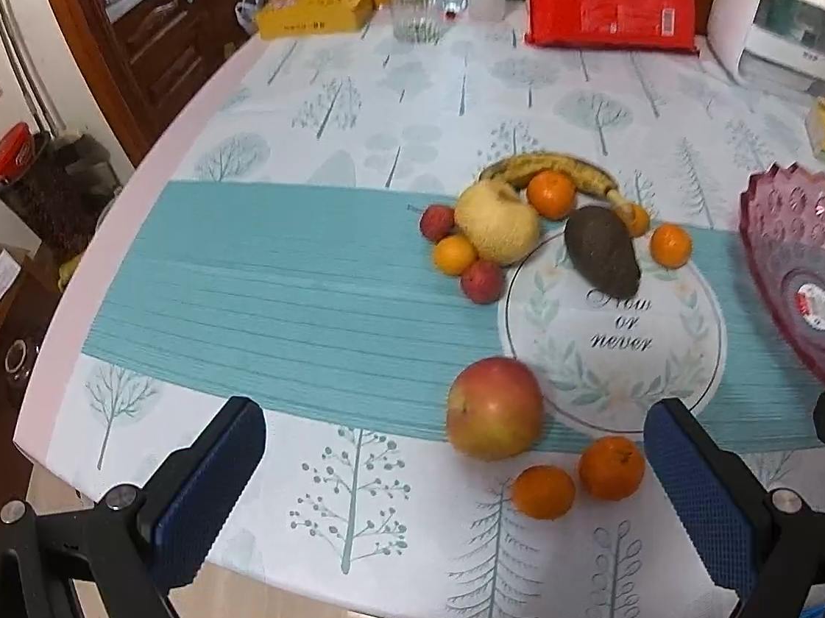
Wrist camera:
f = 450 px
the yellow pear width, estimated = 7.1 cm.
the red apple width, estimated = 6.1 cm.
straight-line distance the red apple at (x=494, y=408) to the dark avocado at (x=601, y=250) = 15.5 cm.
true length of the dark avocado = 7.8 cm.
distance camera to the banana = 40.6 cm.
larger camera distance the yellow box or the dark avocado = The yellow box.
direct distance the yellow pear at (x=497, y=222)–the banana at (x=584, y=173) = 12.7 cm.
